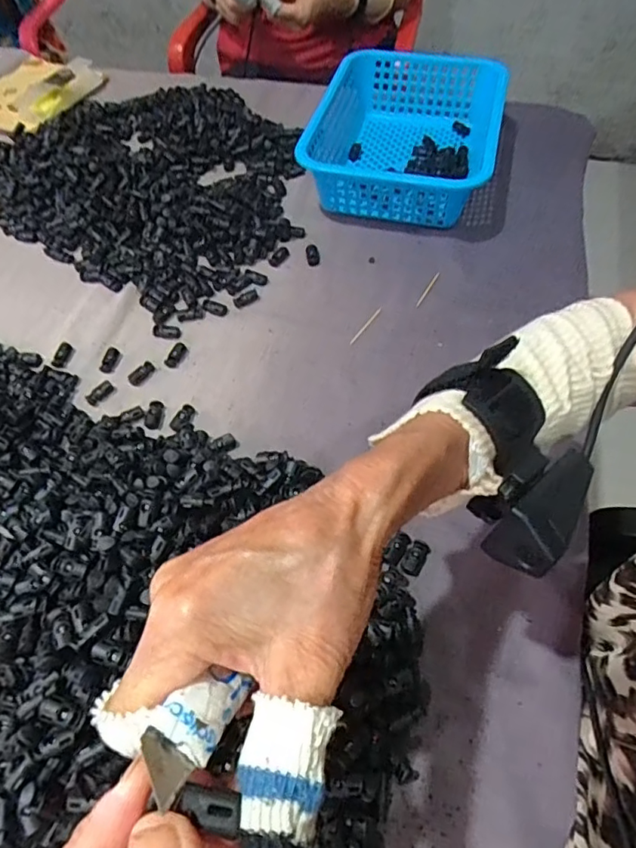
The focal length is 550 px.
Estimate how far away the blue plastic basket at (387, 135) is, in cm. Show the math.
Endpoints: (298, 140), (499, 139)
Actual size ≈ 25.2 cm
Size in pixels = √((499 - 298)² + (140 - 139)²) = 201 px
Distance = focal length × actual size / size in pixels = 550 × 25.2 / 201 = 69.0 cm
